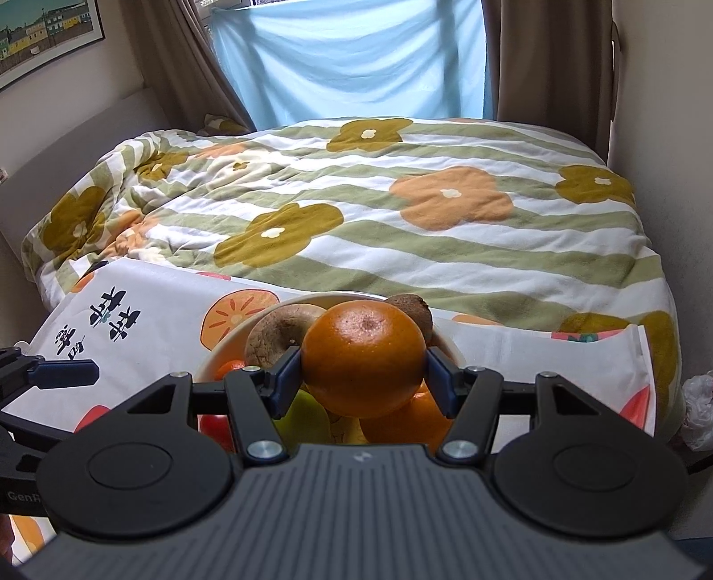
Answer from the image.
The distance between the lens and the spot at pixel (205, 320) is 31cm.
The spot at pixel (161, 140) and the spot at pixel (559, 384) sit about 164cm from each other.
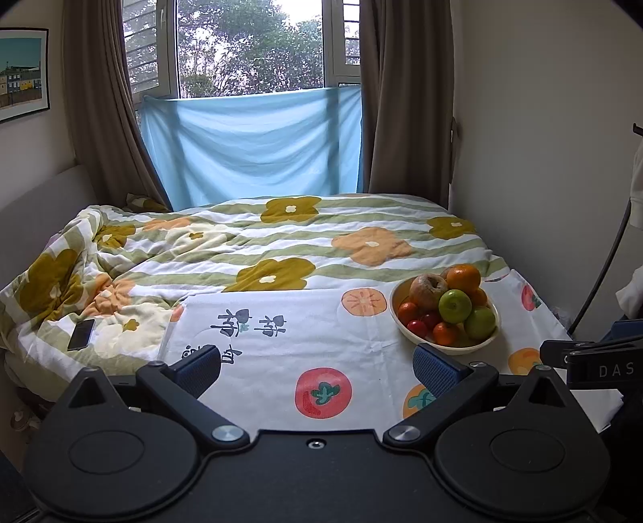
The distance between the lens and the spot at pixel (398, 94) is 129cm.
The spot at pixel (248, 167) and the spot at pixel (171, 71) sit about 78cm from each other.
